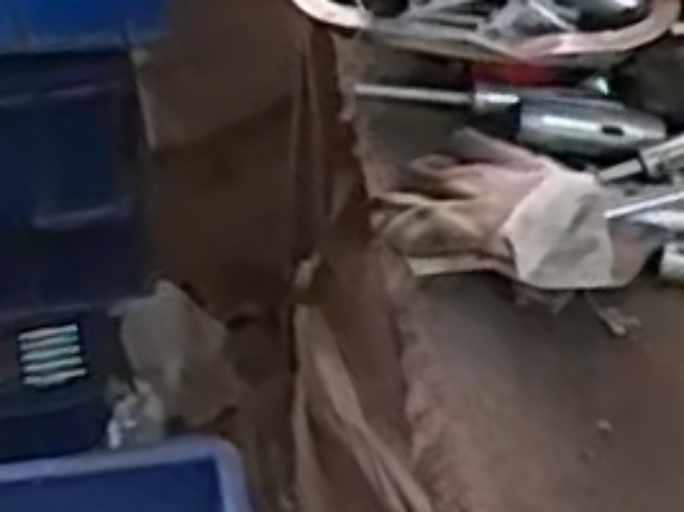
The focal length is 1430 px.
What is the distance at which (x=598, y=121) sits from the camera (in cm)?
68.1

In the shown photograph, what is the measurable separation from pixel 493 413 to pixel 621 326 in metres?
0.082

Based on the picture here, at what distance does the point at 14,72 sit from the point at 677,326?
20.14 inches

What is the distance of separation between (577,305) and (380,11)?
165 millimetres

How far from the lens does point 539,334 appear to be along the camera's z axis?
604 mm

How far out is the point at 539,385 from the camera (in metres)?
0.581

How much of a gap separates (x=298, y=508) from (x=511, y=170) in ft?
1.776

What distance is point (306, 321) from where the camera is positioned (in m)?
1.065

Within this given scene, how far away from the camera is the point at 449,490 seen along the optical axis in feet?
1.772

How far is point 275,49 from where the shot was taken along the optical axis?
1.507 metres

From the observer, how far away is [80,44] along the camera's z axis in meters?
0.948

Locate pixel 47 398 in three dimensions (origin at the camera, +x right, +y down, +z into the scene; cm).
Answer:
(-24.0, 11.6, 115.4)

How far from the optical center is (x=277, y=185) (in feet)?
5.146

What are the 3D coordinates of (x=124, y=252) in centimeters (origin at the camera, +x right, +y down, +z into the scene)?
(-16.6, -0.3, 107.9)

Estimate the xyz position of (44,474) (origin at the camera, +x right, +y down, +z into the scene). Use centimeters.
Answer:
(-16.1, 11.9, 77.1)

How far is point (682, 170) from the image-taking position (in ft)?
2.148

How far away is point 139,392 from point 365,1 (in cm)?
65.0
